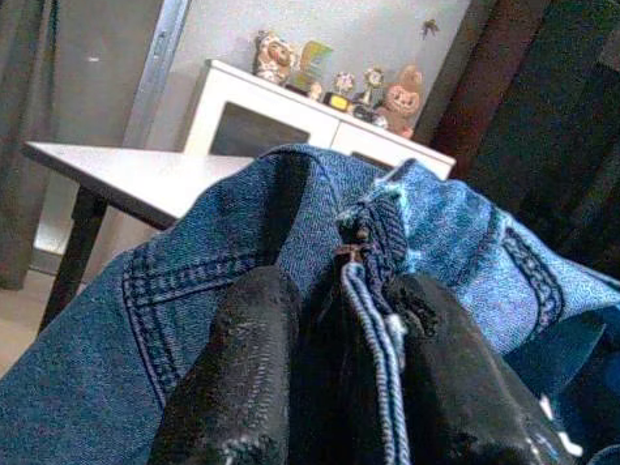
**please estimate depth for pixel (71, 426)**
~11.0 centimetres.

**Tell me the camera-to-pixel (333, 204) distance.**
~11.5 centimetres.

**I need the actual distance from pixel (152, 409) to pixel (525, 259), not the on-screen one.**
~9.0 centimetres.

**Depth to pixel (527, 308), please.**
~11.6 centimetres.

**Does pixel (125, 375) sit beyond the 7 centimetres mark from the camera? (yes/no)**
Yes.

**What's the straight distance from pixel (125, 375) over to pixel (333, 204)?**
~5.9 centimetres.

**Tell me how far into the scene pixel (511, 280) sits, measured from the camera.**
~11.7 centimetres.

